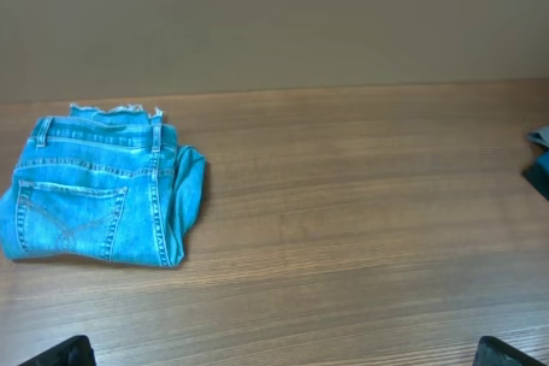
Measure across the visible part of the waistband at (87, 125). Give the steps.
True size ≈ 16.9 cm
Endpoints: (36, 124), (160, 127)
Size in pixels = √((160 - 36)² + (127 - 124)²) = 124 px
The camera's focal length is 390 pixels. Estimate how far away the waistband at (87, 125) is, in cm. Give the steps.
Distance from the camera = focal length × true size / size in pixels = 390 × 16.9 / 124 = 53.2 cm
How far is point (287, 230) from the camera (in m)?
0.585
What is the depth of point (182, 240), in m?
0.548
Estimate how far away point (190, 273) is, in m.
0.538
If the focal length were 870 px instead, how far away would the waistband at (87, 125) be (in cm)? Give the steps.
Distance from the camera = focal length × true size / size in pixels = 870 × 16.9 / 124 = 118.6 cm
